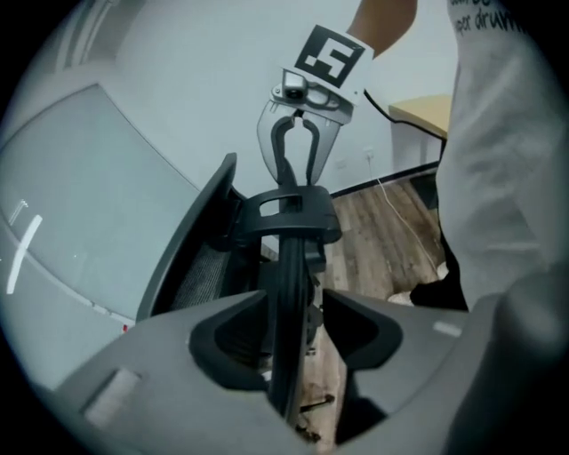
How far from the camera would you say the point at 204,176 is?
109.0 cm

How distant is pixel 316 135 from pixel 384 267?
0.998 metres

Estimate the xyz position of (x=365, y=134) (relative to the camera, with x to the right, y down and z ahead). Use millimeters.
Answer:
(600, -707, 827)

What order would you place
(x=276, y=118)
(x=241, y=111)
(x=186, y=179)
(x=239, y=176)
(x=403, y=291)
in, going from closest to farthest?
(x=276, y=118)
(x=403, y=291)
(x=241, y=111)
(x=186, y=179)
(x=239, y=176)

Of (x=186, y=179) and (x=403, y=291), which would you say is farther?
(x=186, y=179)

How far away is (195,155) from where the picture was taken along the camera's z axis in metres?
0.990

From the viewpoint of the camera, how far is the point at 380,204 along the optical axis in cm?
107.0

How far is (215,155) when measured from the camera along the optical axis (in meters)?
1.016

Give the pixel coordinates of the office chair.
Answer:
[286, 267]

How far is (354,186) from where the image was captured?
4.000ft

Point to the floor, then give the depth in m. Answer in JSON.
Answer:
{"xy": [391, 222], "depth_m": 0.934}

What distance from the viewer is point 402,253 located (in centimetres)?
77.7

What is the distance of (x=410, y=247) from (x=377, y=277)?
1.088ft

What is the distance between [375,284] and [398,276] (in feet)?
0.550

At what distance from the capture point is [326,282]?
3.221 ft

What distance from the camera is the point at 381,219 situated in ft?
3.273

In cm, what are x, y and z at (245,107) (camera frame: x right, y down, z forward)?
(-29.3, -83.3, 73.7)

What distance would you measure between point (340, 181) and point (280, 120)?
1.205 m

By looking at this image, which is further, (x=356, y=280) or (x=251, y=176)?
(x=251, y=176)
